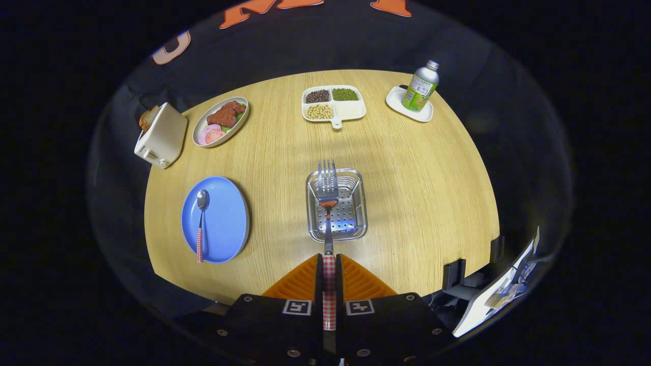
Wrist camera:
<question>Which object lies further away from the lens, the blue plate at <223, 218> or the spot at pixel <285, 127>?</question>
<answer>The spot at pixel <285, 127></answer>
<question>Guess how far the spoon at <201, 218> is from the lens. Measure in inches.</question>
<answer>Around 11 inches</answer>
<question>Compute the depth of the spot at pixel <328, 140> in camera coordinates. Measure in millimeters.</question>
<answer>Around 344 millimeters</answer>
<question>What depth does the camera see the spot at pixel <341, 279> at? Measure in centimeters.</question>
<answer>Around 10 centimeters</answer>
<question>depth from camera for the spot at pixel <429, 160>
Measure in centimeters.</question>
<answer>Around 32 centimeters</answer>
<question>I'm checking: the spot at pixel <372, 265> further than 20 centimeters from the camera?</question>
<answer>Yes</answer>
